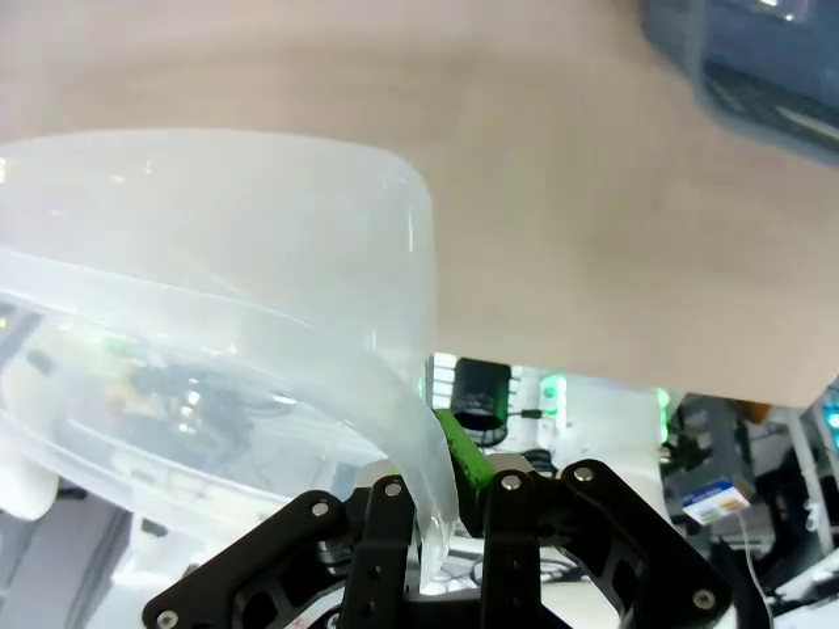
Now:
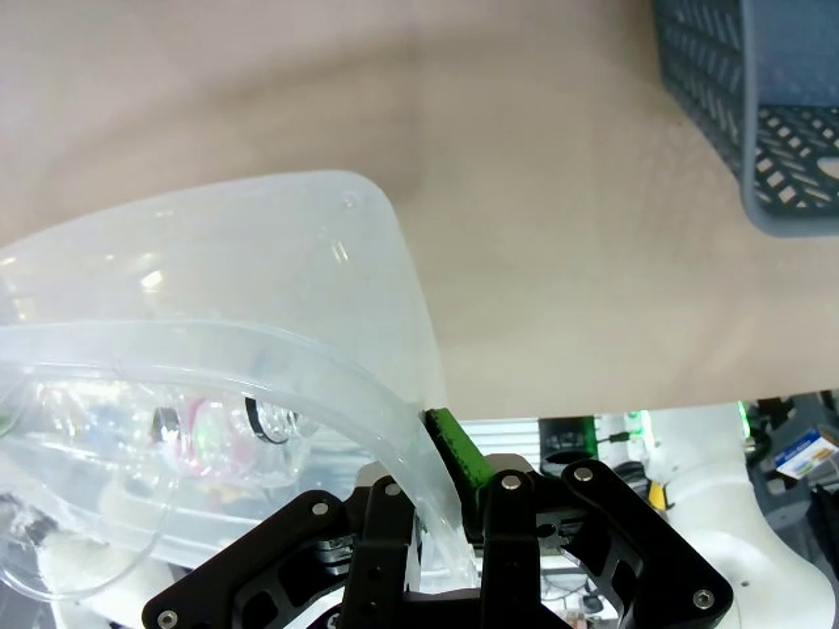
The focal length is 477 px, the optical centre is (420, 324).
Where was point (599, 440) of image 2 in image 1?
[511, 412]
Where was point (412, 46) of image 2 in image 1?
out of view
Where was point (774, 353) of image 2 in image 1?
[706, 338]
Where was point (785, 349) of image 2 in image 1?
[719, 338]
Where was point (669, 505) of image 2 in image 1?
hidden
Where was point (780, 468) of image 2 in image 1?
[686, 509]
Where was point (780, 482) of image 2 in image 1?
[683, 527]
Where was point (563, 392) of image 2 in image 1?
[484, 327]
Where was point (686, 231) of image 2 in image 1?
[637, 176]
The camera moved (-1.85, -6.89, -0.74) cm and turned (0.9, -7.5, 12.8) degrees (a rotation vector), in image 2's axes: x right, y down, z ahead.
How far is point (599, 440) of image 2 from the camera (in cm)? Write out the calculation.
Match in image 1: (511, 412)
Lens distortion: too large to triangulate
Estimated depth ≈ 58.3 cm
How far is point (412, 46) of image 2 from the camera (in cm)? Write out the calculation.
Match in image 1: out of view, so can't triangulate
Estimated depth ≈ 22.5 cm
